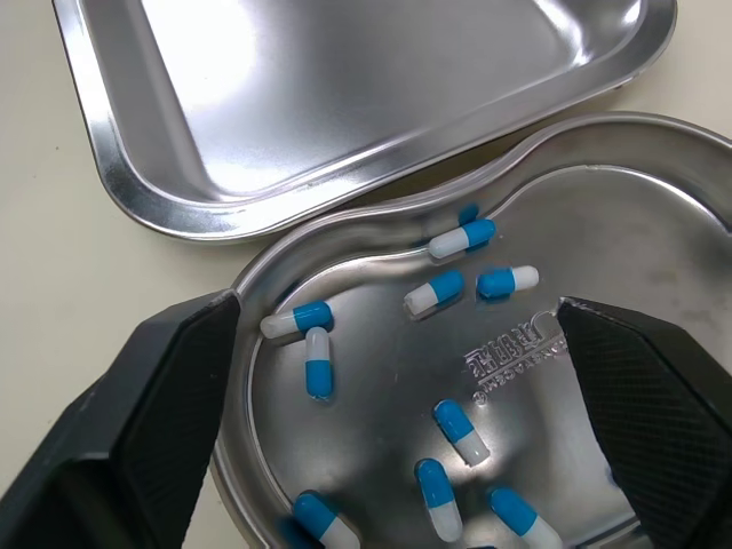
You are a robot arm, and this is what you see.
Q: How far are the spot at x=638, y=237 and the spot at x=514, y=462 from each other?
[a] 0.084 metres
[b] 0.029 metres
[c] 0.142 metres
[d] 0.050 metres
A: a
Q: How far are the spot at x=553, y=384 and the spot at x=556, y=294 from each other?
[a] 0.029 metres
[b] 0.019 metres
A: a
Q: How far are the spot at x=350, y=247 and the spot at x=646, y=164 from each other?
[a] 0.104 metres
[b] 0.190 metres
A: a
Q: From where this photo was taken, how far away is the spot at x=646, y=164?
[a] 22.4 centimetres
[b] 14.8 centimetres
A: b
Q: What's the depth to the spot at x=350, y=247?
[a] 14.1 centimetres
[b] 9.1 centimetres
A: a
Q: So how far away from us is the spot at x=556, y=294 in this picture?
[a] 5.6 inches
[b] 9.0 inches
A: a
